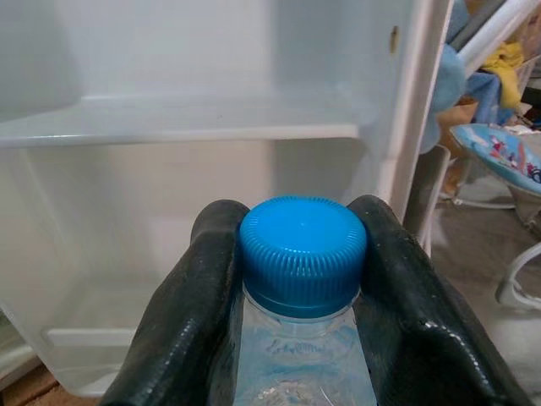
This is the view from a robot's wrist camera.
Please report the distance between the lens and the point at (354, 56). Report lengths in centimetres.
24.8 centimetres
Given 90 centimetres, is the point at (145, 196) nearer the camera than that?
Yes
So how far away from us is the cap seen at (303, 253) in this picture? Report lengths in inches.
2.8 inches
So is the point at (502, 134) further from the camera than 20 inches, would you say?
Yes
